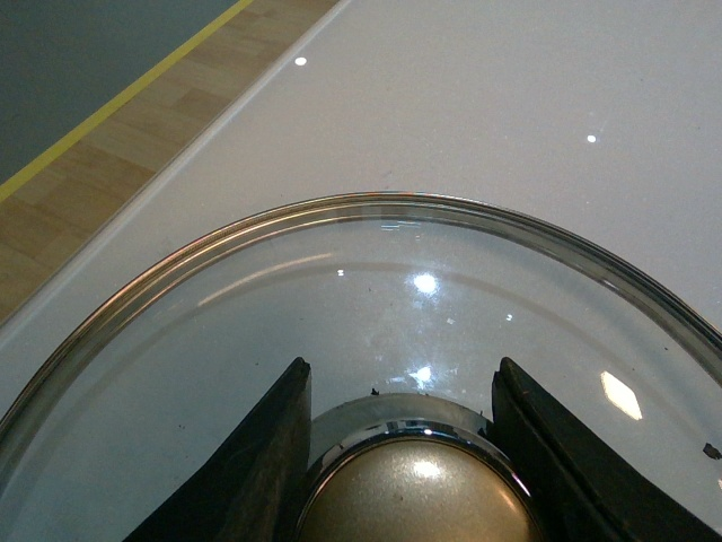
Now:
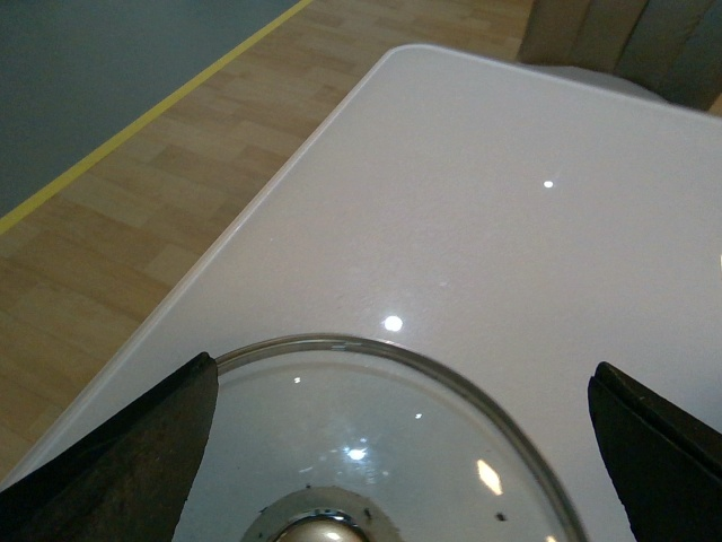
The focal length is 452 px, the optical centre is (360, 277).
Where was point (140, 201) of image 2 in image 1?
[164, 147]
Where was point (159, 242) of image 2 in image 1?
hidden
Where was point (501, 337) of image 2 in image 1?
[614, 225]
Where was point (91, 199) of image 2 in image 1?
[115, 145]
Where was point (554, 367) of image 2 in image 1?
[693, 263]
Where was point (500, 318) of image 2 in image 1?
[610, 204]
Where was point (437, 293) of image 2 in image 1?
[522, 173]
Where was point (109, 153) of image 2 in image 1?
[132, 97]
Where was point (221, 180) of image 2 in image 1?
hidden
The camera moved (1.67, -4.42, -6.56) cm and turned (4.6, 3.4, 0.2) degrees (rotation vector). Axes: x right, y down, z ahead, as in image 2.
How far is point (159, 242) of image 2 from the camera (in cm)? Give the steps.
In image 1: hidden, so can't triangulate
Estimated depth ~ 129.2 cm
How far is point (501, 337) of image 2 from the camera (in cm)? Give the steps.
In image 1: (614, 225)
Lens distortion: small
Corrected for the turn = (614, 225) rotated by (-4.6, -3.4, -0.2) degrees = (578, 262)
Shift in x = 578 - 501 = 77 px
Pixels from centre = 578 - 360 = 218 px
Depth = (focal length * move right - pixels from centre * move ahead) / shift = (452 * 1.67 - 218 * (-6.56)) / 77 = (754.84 - (-1430.08)) / 77 = 2184.92 / 77 = 28.4 cm
